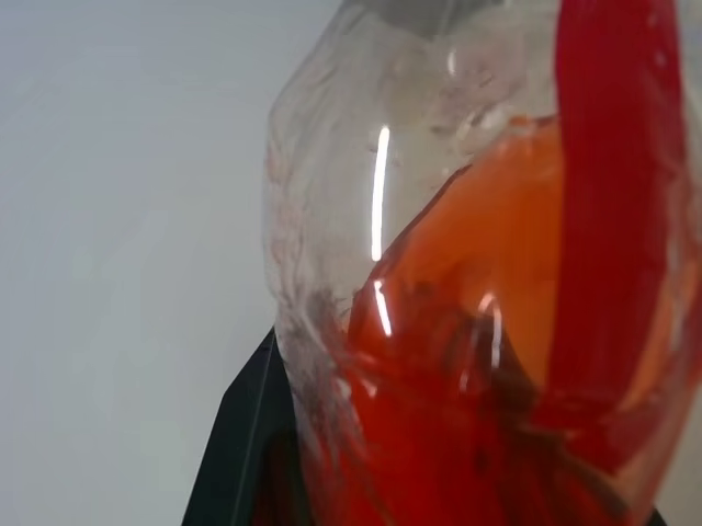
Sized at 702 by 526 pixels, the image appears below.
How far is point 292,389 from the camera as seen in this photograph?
0.221 ft

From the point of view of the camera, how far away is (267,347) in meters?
0.070

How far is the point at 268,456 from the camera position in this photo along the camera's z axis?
0.204 ft

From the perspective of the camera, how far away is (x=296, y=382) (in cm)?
6.7

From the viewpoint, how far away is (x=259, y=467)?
0.061 m

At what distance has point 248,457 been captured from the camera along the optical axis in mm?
60

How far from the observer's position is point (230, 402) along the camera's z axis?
6.6cm
